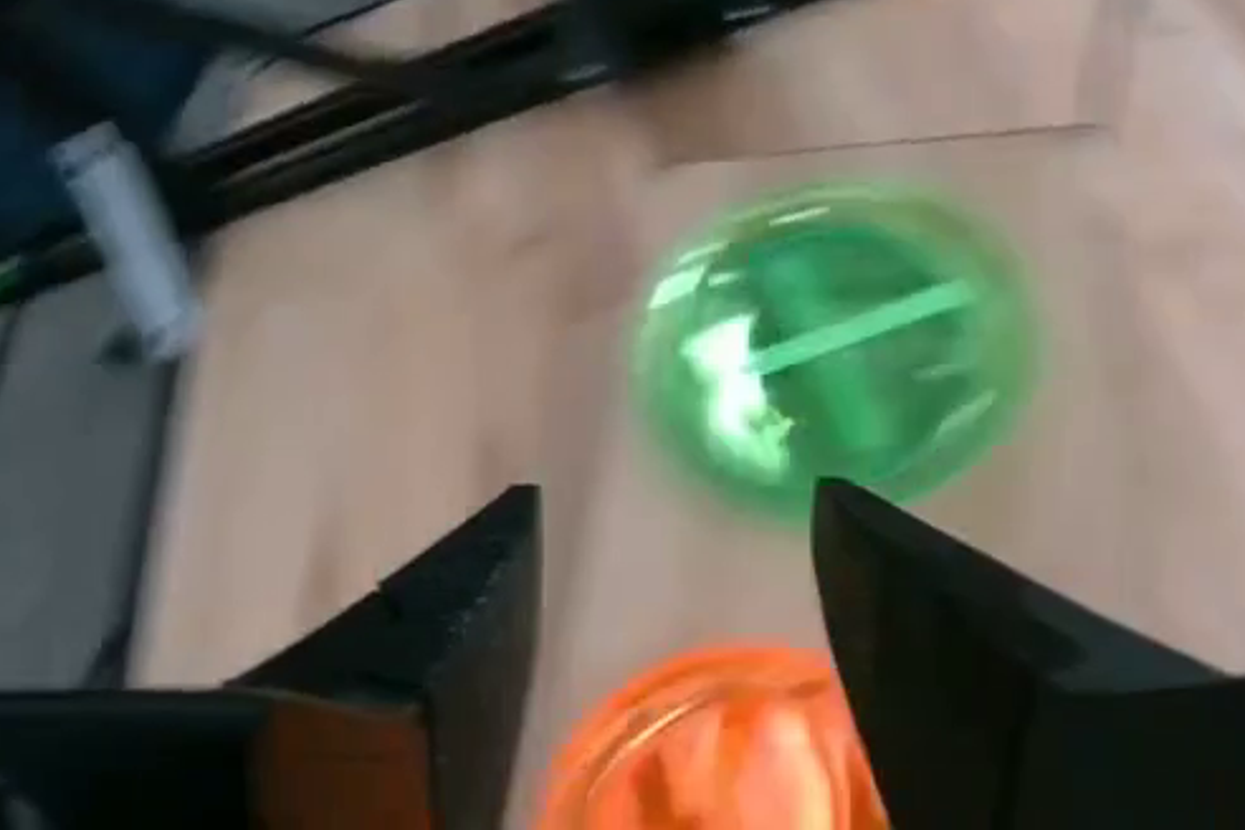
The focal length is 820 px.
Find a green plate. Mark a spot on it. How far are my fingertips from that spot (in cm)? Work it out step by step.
Where the fingertips would meet: at (684, 514), depth ≈ 10.9 cm
Green plate: at (803, 408), depth ≈ 37.4 cm
Forward = object depth - fingertip depth = 37.4 - 10.9 = 26.5 cm
Right of the fingertips ≈ 8.0 cm
Down from the fingertips ≈ -0.3 cm
Straight-line distance = sqrt(forward^2 + right^2 + down^2) = sqrt(26.5^2 + 8.0^2 + (-0.3)^2) = 27.7 cm
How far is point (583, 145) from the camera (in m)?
0.529
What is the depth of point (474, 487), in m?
0.432
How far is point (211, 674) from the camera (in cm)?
43.2
